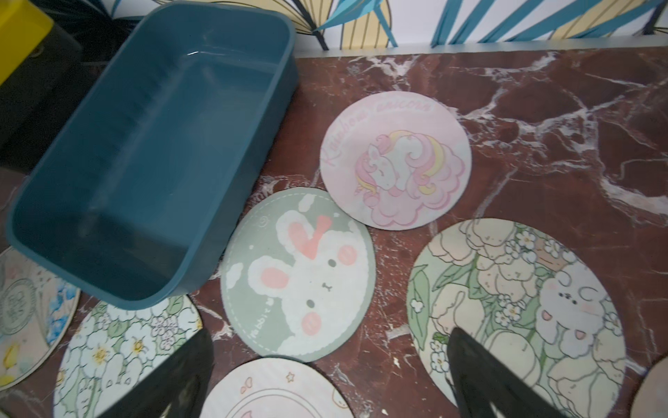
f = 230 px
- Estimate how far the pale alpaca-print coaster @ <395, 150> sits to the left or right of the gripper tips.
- Right: 8.2 cm
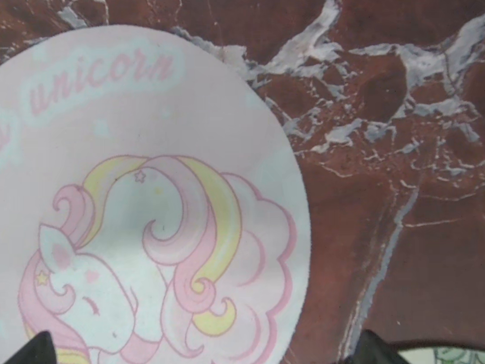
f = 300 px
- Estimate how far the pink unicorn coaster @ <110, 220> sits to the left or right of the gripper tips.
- Left: 4.3 cm
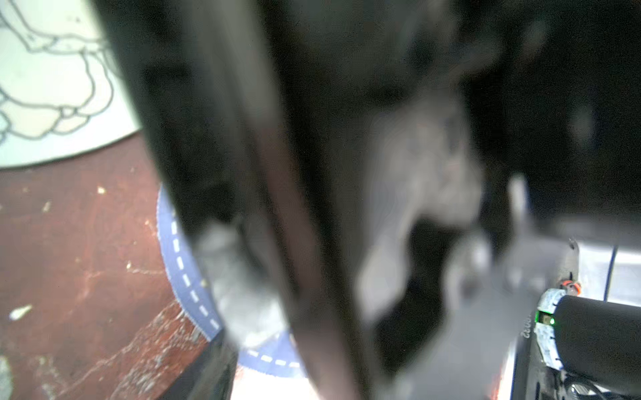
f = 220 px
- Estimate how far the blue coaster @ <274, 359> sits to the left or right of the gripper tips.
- Left: 2.4 cm
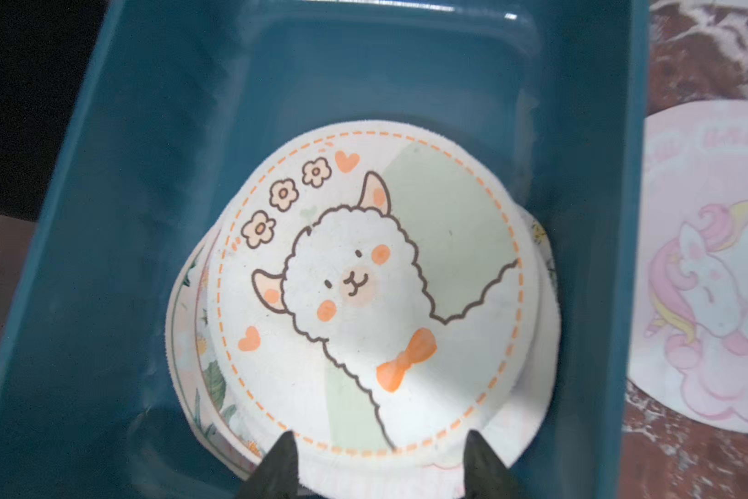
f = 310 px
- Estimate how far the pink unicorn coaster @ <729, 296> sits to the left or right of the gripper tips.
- Right: 19.9 cm
